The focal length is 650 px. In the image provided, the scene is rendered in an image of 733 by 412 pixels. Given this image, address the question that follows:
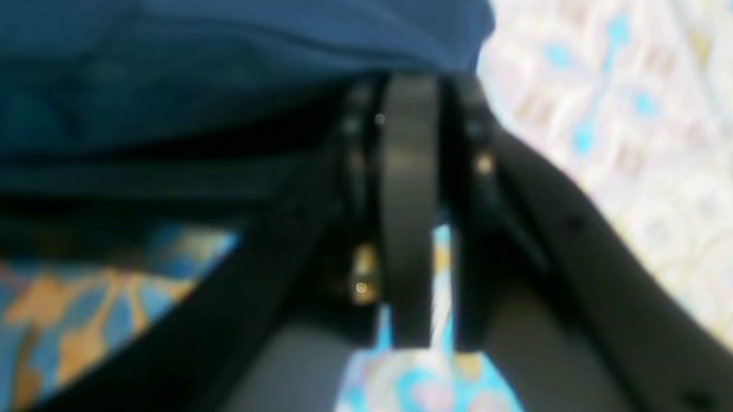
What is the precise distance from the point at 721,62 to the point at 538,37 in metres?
0.087

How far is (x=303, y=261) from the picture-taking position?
0.249 feet

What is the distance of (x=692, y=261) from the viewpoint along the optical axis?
23.8 centimetres

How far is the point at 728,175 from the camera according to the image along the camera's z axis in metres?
0.248

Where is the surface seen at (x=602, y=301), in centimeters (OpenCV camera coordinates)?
(2.5, 1.0, 6.6)

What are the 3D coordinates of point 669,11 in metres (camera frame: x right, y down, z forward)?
(0.125, -0.080, 0.252)

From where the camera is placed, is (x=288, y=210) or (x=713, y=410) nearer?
(x=713, y=410)

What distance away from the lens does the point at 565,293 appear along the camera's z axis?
0.230 feet

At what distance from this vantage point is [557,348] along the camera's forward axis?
74 millimetres

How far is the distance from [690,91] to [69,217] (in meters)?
0.226

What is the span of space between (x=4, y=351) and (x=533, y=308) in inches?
6.13

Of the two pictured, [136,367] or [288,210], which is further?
[288,210]

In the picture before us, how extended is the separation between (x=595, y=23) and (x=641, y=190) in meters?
0.067

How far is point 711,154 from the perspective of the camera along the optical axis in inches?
9.72

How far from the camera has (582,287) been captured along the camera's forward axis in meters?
0.068

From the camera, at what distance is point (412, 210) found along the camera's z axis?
0.315ft

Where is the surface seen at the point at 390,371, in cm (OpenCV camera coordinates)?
(0.8, 5.1, 20.4)

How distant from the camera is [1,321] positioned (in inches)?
7.18

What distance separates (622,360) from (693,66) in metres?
0.232

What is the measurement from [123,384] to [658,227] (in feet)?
0.719
